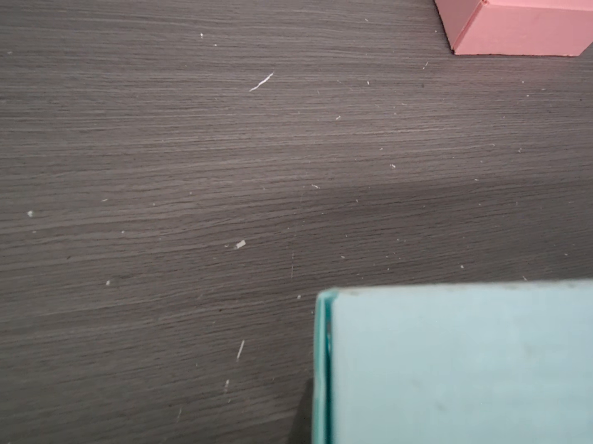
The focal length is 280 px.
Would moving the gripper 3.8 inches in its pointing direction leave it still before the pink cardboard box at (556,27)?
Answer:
yes
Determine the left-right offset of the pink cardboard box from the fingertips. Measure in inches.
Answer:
8.0 inches to the right
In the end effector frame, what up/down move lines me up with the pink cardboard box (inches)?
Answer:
5.2 inches up
